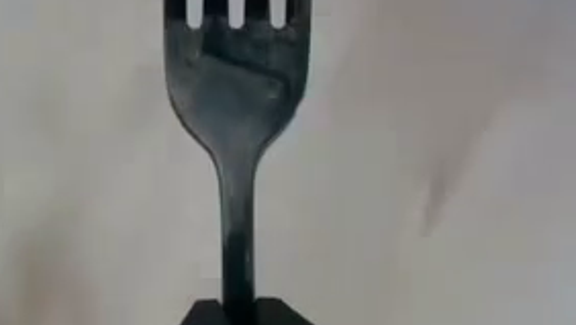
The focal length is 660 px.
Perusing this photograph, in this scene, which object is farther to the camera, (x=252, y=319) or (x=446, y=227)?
(x=446, y=227)

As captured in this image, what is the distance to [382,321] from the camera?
166 mm

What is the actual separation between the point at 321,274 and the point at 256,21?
0.271 feet

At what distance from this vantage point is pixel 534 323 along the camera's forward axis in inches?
6.79

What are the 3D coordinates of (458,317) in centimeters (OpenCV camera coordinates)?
(4.1, 3.9, 17.0)

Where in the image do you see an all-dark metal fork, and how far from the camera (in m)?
[233,41], 0.104 m

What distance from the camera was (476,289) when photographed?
17.4 centimetres

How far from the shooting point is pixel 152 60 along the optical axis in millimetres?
189

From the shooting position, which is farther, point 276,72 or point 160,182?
point 160,182

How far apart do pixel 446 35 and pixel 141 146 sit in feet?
0.314

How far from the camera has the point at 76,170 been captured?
171 millimetres

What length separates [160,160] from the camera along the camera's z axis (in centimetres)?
17.6

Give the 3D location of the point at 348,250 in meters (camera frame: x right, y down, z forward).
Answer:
(0.015, 0.023, 0.173)

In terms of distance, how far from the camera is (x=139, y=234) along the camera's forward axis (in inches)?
6.55

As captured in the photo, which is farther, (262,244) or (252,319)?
(262,244)

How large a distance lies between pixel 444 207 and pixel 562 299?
0.036 m

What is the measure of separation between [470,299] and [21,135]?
0.125 m

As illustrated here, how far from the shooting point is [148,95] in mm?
185
